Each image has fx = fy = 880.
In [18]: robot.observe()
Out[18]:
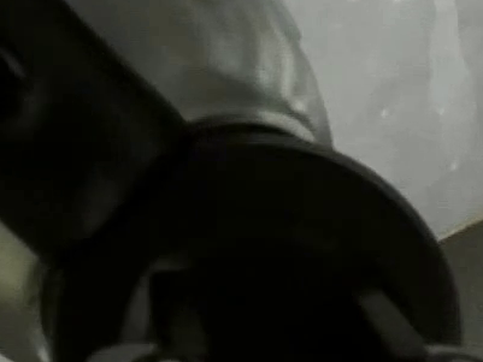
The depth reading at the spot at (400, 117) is 55 cm.
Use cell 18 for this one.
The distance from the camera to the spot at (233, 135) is 18 cm.
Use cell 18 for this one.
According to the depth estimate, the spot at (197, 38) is 21 cm from the camera.
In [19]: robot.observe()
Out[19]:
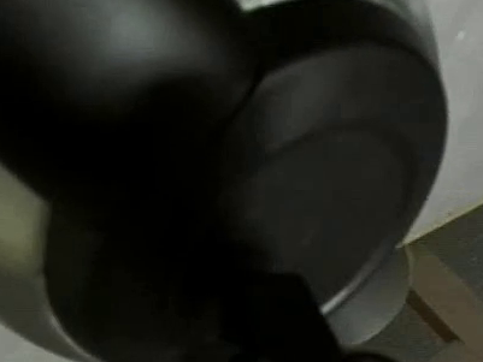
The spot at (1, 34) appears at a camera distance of 11 cm.
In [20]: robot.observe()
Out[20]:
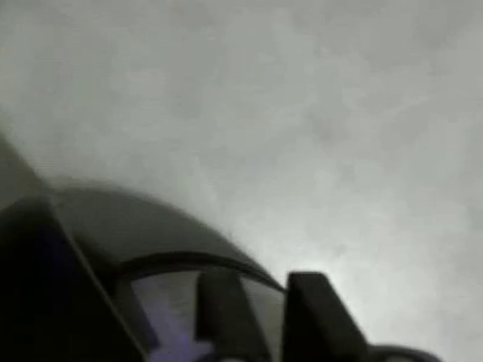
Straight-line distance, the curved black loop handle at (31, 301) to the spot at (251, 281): 20 cm.
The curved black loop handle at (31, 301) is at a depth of 22 cm.
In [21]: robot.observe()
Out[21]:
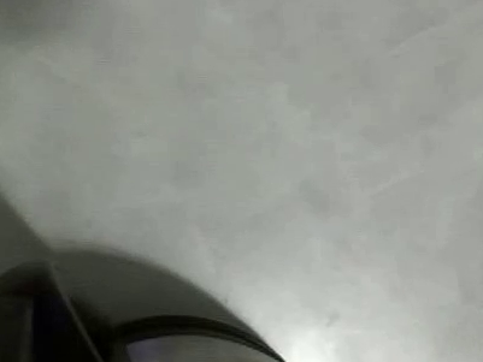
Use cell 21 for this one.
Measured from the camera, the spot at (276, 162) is 45 cm away.
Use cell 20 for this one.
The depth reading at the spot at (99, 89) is 42 cm.
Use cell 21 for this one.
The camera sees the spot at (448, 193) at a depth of 47 cm.
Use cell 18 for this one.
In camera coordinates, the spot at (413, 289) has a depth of 17 cm.
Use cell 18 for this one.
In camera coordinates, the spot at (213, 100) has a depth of 20 cm.
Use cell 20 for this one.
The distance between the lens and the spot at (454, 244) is 46 cm.
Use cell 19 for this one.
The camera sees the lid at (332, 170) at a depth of 15 cm.
